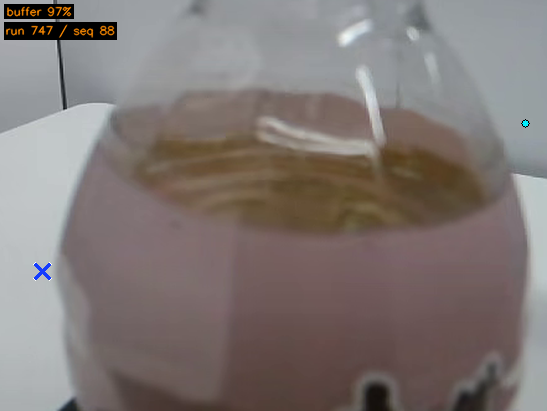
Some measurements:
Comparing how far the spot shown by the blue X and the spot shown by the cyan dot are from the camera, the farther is the spot shown by the cyan dot.
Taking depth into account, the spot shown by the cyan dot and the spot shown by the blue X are 0.356m apart.
